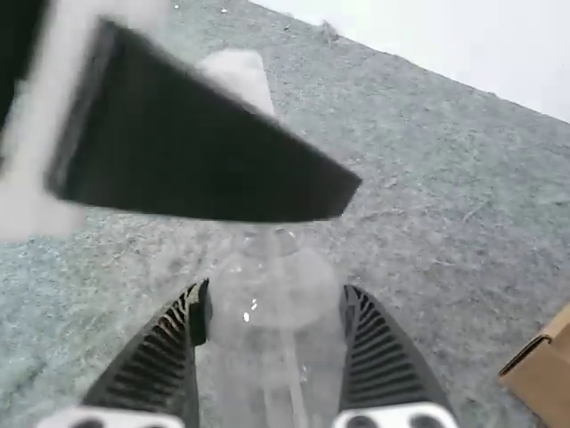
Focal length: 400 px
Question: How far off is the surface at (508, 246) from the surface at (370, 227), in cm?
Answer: Somewhere around 9.4cm.

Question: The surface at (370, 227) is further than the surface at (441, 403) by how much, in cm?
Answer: 20.8cm, approximately.

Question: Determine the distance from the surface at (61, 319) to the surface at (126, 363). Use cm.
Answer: Somewhere around 17.6cm.

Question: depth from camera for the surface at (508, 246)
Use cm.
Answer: I'd say 27.5cm.

